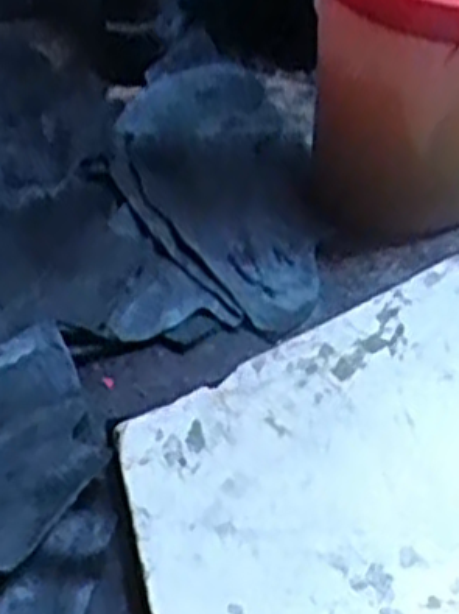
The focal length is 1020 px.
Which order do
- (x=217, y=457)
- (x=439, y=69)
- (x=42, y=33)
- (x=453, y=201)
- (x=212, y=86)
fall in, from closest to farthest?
(x=217, y=457)
(x=439, y=69)
(x=453, y=201)
(x=212, y=86)
(x=42, y=33)

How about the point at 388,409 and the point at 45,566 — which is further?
the point at 388,409

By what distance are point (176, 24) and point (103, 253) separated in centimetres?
25.0

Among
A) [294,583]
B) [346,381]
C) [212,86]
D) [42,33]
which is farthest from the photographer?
[42,33]

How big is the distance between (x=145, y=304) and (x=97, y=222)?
0.240 ft

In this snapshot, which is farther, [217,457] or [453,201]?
[453,201]

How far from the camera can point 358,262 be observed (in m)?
0.579

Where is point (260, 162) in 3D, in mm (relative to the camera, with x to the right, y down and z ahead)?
(19, -85, 628)

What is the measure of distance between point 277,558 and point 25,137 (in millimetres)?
360

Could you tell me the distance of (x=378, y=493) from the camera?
403mm

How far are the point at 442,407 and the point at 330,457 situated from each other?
6.0 centimetres

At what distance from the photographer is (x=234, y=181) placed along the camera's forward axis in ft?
1.992

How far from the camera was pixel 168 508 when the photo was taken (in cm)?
39.5

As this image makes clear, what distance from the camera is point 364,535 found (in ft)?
1.263

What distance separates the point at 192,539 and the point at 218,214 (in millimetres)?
238

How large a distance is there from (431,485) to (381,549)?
4.6 centimetres

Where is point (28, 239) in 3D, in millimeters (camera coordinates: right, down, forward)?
(-104, -34, 552)

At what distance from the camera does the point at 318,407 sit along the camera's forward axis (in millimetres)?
446

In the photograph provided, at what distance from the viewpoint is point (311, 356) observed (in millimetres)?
473

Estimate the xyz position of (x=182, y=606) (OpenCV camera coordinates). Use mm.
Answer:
(-17, 106, 356)

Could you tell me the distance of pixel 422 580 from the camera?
0.367 metres

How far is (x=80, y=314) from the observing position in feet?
1.660
